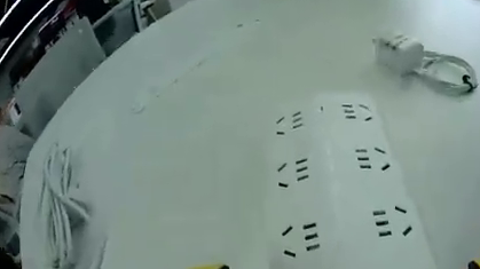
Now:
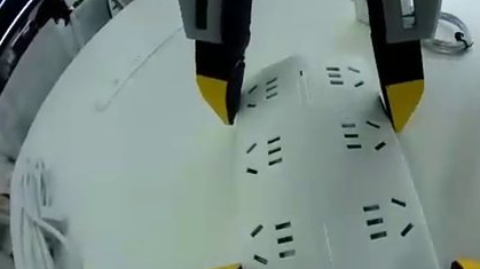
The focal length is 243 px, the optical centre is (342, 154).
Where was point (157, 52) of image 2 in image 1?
[194, 70]
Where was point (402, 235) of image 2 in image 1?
[404, 234]
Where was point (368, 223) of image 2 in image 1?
[377, 224]
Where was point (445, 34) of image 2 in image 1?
[452, 77]
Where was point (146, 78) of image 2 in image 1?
[182, 93]
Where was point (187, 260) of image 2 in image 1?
[211, 251]
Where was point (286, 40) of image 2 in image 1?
[315, 75]
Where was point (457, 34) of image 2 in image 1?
[464, 77]
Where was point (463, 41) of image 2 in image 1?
[469, 84]
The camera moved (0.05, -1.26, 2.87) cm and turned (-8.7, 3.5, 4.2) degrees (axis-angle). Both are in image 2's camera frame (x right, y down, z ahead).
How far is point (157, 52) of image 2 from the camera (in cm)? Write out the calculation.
Same point in image 1: (194, 70)
Lens distortion: too large to triangulate
Depth ≈ 23.3 cm
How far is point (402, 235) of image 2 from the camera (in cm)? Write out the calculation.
Same point in image 1: (404, 234)
Lens distortion: too large to triangulate
Depth ≈ 10.2 cm
